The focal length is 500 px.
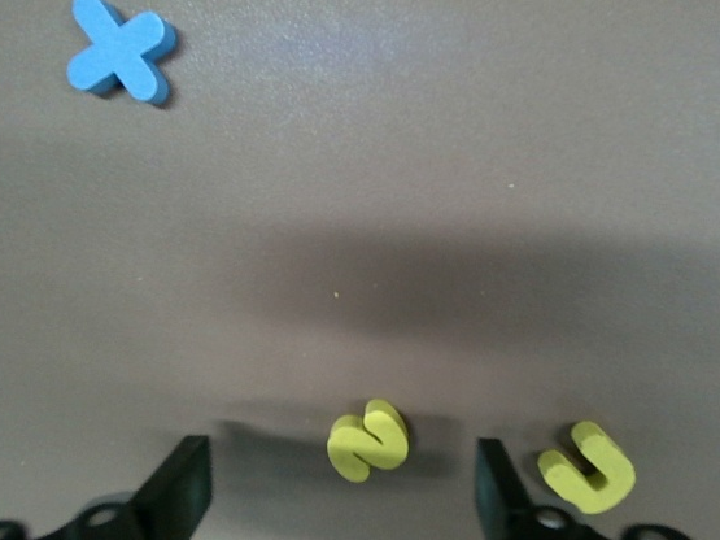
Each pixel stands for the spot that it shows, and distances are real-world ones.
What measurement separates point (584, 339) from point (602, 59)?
80mm

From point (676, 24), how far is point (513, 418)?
12.1 cm

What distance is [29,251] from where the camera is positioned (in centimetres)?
15.7

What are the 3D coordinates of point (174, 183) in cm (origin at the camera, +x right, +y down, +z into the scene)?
(-5.4, -2.5, 14.9)

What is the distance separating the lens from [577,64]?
0.436 feet

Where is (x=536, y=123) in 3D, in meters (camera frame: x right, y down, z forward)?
(0.049, -0.040, 0.137)

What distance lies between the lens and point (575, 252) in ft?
0.470

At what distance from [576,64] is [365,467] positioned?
0.133 m

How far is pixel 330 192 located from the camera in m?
0.146

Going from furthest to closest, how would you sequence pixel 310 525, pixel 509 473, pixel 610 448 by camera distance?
pixel 310 525
pixel 610 448
pixel 509 473

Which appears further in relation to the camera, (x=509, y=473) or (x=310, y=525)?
(x=310, y=525)

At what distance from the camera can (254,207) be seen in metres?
0.148

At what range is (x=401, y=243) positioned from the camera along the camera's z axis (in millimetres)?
147

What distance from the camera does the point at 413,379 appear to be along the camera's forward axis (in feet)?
0.509

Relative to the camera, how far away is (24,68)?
14.6 centimetres

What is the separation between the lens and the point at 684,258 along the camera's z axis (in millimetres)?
141

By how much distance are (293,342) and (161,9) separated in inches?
3.98

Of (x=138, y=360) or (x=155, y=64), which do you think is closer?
(x=155, y=64)

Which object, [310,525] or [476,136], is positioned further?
[310,525]

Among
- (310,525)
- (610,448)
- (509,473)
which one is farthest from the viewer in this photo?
(310,525)

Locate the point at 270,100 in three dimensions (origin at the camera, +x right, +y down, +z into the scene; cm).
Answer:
(-2.5, -4.7, 14.2)

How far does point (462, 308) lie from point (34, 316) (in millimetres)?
134

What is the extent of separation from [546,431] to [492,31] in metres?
0.120
